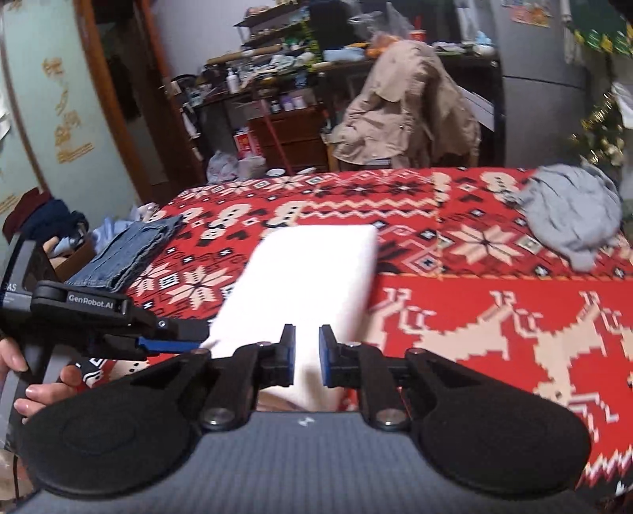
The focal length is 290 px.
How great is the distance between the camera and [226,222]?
1.741ft

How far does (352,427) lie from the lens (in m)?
0.05

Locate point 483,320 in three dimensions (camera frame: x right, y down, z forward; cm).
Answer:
(16.5, 5.6, 23.1)

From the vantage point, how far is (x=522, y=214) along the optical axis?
33.2cm

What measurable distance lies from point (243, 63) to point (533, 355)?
2292 millimetres

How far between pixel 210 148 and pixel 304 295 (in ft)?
7.74

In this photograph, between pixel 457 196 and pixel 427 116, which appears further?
pixel 427 116

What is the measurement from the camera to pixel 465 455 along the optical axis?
0.04 m

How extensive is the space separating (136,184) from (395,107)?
1.70 meters

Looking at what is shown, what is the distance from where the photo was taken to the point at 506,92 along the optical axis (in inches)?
38.88

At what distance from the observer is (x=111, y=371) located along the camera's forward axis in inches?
11.12

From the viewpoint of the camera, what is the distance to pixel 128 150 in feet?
5.31

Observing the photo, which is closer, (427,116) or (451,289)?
(451,289)

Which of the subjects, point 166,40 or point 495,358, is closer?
point 495,358

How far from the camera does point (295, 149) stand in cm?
185.4

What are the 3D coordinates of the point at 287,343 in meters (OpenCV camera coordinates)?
(-0.006, 0.032, 0.108)

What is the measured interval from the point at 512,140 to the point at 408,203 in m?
1.23

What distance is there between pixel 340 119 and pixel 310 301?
5.203ft

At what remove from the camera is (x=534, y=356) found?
0.18 metres

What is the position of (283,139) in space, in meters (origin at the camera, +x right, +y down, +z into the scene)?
(-0.140, -0.796, 1.833)

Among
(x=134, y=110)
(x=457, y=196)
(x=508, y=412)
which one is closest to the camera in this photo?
(x=508, y=412)

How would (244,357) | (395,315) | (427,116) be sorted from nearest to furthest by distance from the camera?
(244,357)
(395,315)
(427,116)

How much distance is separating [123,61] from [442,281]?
330.0cm
